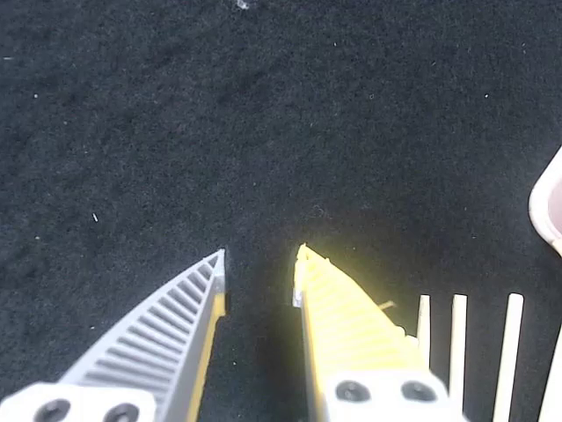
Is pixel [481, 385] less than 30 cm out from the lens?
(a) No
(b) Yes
(b)

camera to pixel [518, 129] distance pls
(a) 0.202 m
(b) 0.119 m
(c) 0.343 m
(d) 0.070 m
(a)

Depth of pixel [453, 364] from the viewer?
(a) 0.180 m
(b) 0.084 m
(a)

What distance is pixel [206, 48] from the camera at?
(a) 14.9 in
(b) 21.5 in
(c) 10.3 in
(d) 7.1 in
(d)

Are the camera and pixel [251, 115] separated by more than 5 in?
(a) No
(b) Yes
(b)

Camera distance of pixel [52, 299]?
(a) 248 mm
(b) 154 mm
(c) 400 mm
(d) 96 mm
(b)

